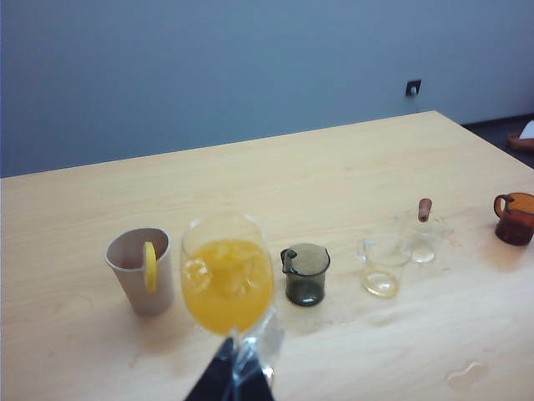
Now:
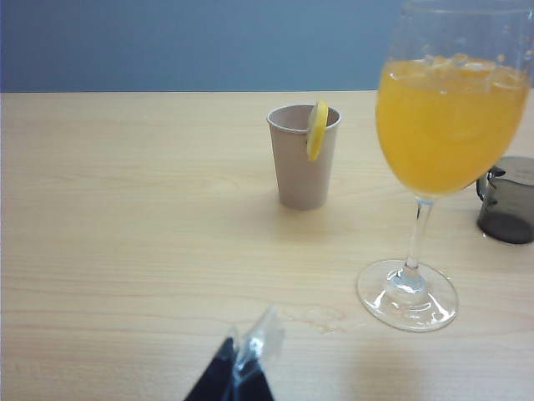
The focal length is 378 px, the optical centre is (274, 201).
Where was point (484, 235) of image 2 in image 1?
[291, 303]
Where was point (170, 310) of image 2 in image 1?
out of view
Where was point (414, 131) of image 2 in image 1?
[208, 319]
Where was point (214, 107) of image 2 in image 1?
[50, 195]
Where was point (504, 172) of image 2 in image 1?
[296, 254]
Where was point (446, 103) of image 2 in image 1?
[222, 305]
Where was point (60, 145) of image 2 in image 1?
out of view
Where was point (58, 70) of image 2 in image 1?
out of view
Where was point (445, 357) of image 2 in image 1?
out of view
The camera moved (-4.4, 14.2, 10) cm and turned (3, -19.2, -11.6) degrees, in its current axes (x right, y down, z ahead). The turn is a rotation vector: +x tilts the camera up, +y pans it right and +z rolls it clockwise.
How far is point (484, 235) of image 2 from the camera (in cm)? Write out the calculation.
Same point in image 1: (291, 303)
Lens distortion: small
Without the rotation = (291, 303) rotated by (-3, 19.2, 11.6) degrees = (400, 347)
Shift in y = 347 - 235 = 112 px
Pixels from centre = 347 - 201 = 146 px
Depth = (focal length · move down - pixels from centre · move ahead) / shift = (378 · 14.2 - 146 · 10) / 112 = (5367.6 - 1460) / 112 = 3907.6 / 112 = 34.9 cm
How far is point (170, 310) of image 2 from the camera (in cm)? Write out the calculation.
Same point in image 1: out of view, so can't triangulate
Depth by eye ≈ 28.6 cm
